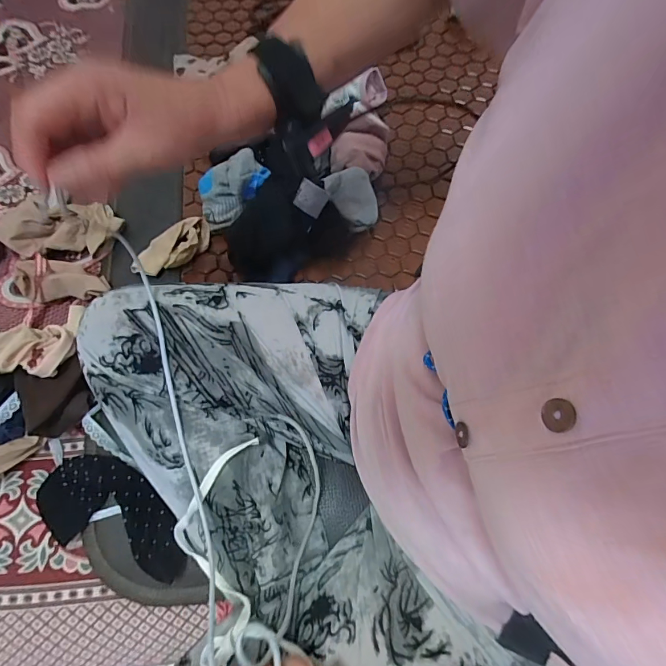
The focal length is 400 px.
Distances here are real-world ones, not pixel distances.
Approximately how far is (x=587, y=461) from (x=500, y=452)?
0.034m

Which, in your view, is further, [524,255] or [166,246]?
[166,246]

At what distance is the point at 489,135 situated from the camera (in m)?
0.210

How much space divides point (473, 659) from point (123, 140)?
44.0 centimetres

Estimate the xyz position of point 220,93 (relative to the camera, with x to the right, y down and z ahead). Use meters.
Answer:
(-0.079, -0.166, 0.274)

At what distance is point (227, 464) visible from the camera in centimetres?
37.4

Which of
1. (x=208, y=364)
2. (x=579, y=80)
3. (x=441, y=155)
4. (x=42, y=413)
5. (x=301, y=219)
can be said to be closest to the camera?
(x=579, y=80)

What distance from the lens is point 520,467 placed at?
0.534 ft

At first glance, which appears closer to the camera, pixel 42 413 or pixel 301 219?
pixel 42 413

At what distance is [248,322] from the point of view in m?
0.393

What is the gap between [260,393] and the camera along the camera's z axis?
0.390 meters

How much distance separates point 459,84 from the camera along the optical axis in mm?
668

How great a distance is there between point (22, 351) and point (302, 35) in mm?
411

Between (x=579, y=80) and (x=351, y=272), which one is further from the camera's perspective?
(x=351, y=272)

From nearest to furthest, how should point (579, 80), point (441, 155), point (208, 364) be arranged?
1. point (579, 80)
2. point (208, 364)
3. point (441, 155)

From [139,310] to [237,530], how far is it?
230 millimetres

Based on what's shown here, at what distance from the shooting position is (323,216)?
526 mm

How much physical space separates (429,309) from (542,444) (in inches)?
3.41

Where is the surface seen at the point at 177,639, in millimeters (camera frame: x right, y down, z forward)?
(-167, 327, 417)

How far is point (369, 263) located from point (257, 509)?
1.124 ft

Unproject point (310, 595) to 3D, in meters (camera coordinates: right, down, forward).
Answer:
(-0.021, 0.235, 0.357)

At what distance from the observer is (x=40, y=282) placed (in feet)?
1.665

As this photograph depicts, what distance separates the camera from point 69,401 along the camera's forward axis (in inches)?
17.22
